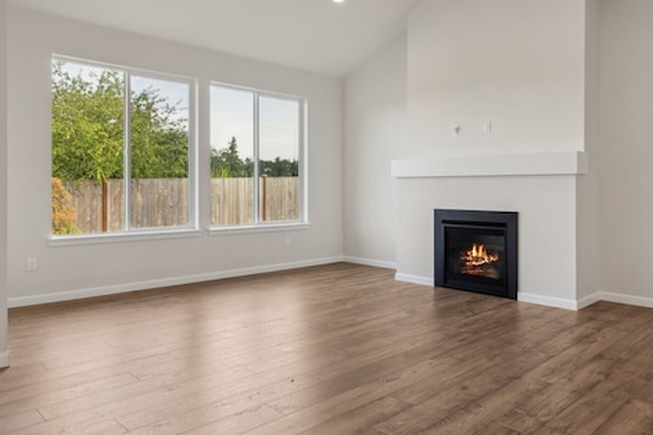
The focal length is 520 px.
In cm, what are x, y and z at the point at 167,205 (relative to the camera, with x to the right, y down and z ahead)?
(-179, -14, 607)

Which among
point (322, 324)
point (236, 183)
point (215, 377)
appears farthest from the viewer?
point (236, 183)

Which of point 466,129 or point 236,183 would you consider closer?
point 466,129

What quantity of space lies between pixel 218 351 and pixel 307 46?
13.9ft

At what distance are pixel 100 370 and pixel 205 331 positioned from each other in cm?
91

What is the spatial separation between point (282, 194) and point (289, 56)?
185 centimetres

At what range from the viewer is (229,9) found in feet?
17.8

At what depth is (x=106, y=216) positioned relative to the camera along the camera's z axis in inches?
222

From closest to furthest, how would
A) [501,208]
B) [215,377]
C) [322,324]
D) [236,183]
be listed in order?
[215,377] → [322,324] → [501,208] → [236,183]

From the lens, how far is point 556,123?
4.65m

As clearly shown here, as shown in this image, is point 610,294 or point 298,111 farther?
point 298,111

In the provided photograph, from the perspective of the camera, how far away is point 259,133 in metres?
6.91

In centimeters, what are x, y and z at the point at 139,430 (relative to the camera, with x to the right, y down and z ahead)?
(-84, 96, 248)

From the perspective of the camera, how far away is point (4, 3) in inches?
131

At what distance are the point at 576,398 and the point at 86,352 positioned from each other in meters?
3.06

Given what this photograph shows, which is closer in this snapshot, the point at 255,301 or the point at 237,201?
the point at 255,301

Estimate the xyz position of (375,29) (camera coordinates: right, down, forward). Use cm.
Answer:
(61, -236, 639)

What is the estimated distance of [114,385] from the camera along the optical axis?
10.0 feet

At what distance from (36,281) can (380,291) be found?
130 inches

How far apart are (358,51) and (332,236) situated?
264 centimetres

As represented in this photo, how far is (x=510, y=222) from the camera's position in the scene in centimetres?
497

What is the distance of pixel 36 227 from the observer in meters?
5.14

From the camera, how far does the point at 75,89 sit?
5.40 meters
